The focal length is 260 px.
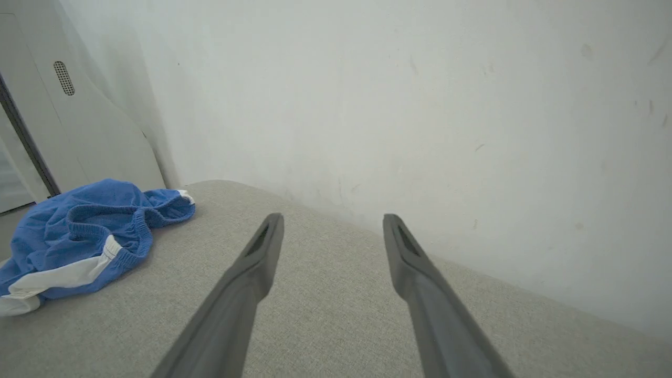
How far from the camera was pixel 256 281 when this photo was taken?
3.20 inches

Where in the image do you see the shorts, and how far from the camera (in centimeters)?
(83, 237), 29.5 centimeters

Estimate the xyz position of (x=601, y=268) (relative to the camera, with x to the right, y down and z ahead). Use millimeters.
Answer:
(368, 108, 338)

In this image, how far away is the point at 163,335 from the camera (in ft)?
0.718

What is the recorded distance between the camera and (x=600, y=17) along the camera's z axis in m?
0.249

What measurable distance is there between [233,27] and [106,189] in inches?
15.75

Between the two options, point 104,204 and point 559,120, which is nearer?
point 559,120

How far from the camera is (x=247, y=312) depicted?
74 mm

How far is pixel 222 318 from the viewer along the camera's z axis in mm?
66

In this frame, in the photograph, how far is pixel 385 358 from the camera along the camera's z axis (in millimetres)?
207

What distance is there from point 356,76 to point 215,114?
442 mm

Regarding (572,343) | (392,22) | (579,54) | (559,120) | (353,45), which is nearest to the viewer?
(572,343)

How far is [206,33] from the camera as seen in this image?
23.08 inches

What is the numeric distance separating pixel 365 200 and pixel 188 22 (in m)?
0.595

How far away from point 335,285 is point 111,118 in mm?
896

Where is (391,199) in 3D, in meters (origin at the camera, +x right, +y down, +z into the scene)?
(0.110, 0.021, 0.488)

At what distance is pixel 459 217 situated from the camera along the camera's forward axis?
427mm
